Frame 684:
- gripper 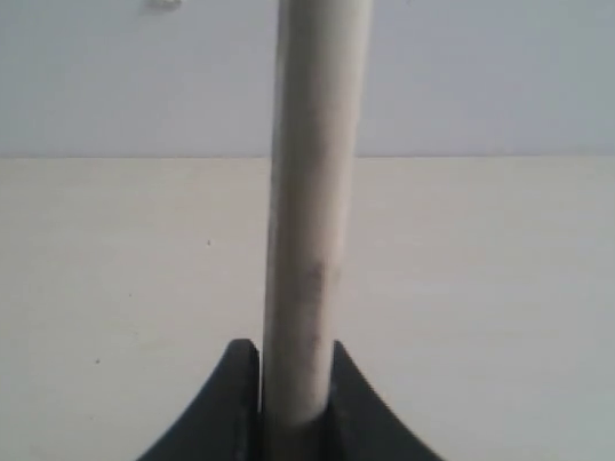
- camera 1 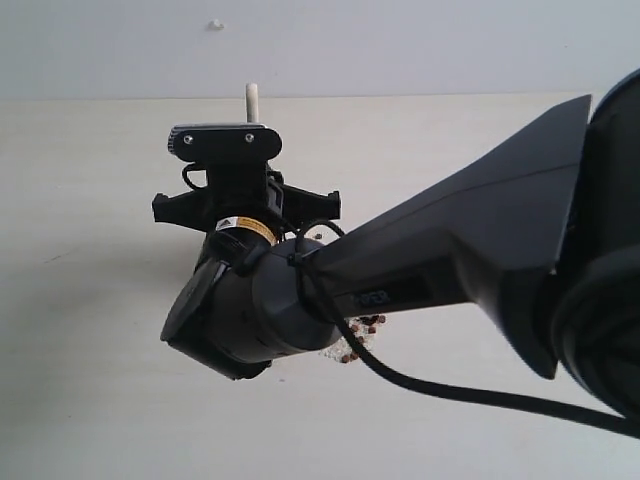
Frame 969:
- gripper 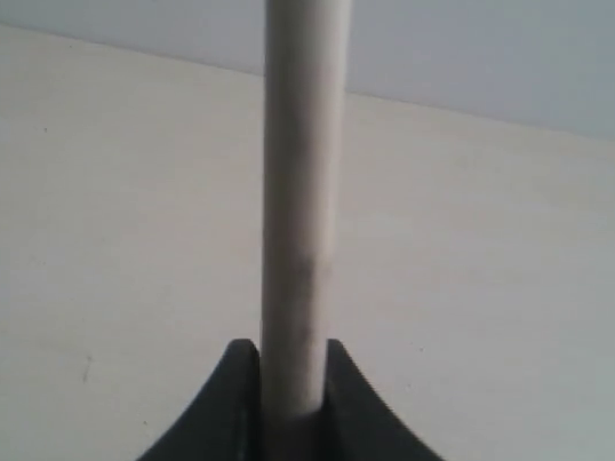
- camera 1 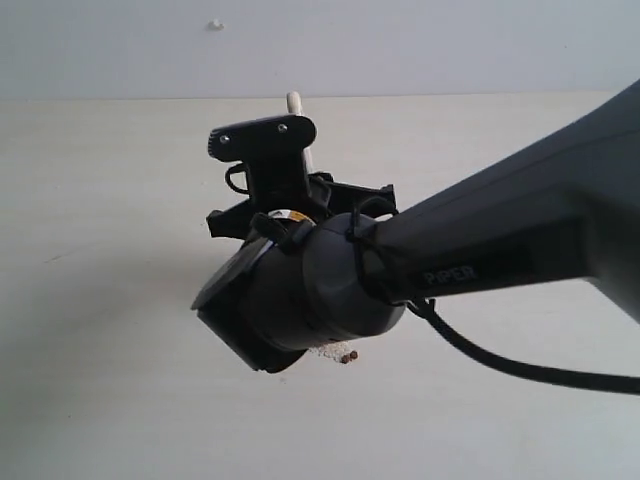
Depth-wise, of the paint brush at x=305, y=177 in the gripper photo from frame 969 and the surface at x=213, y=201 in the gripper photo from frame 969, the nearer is the paint brush at x=305, y=177 in the gripper photo from frame 969.
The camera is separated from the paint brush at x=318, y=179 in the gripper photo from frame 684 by 7 centimeters.
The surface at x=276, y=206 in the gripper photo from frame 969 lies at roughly 7 centimeters from the camera.
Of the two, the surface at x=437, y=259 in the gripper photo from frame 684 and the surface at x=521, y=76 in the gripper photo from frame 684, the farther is the surface at x=521, y=76 in the gripper photo from frame 684.
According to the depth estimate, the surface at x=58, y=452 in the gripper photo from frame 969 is 21 centimeters from the camera.
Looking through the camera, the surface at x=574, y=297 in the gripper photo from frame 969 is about 36 centimeters away.
